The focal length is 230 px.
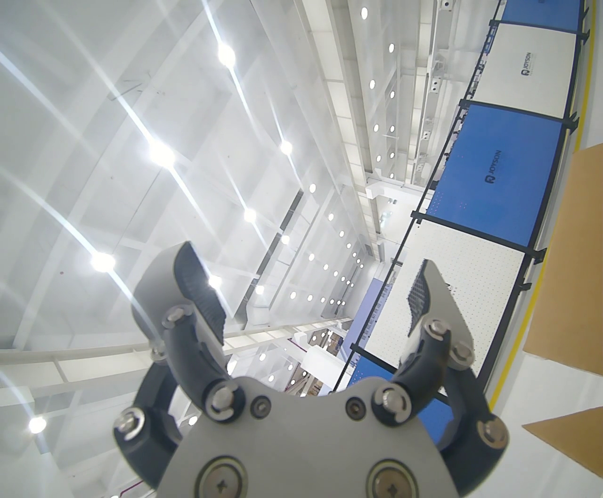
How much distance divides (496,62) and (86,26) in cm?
696.5

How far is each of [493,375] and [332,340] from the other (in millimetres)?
12094

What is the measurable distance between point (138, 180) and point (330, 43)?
7.06m

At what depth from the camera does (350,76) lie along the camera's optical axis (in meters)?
8.12

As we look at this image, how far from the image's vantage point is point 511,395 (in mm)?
1426

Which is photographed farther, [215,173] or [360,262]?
[360,262]

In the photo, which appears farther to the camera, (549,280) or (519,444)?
(519,444)

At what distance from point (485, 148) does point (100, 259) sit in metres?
8.10

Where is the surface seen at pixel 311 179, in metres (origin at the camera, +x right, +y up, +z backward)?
(0.167, 3.190, -10.344)

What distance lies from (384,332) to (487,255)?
1164 mm

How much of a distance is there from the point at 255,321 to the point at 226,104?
8954 millimetres

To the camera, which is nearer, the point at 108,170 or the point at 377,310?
the point at 377,310

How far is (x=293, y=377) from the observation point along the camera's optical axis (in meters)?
12.36

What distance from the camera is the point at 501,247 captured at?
1970 mm

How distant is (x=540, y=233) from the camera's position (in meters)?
1.94

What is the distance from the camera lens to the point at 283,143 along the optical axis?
8.43 m

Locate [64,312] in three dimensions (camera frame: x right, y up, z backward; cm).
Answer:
(-631.4, -164.4, -541.1)

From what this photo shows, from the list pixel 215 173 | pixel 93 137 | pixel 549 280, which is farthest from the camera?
pixel 215 173

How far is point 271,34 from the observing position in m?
6.32

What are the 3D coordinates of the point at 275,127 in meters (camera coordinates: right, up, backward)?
(-1.162, 4.322, -7.869)

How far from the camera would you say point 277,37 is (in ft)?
21.32

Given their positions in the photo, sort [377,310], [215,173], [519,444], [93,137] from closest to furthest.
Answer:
[519,444] → [377,310] → [93,137] → [215,173]

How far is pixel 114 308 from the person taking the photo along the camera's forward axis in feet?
20.61
